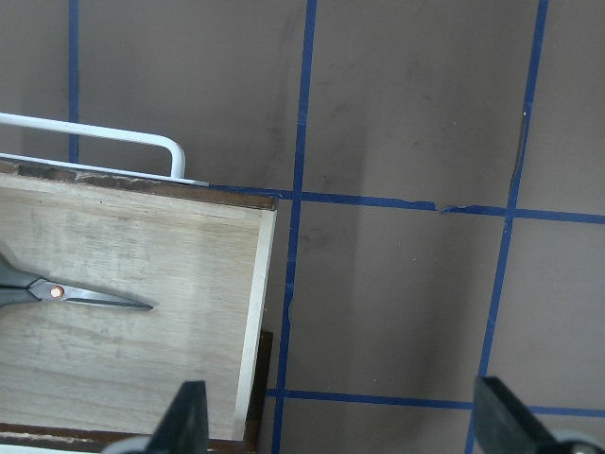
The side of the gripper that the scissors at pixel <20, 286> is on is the left.
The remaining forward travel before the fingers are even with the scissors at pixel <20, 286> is 20.1 cm.
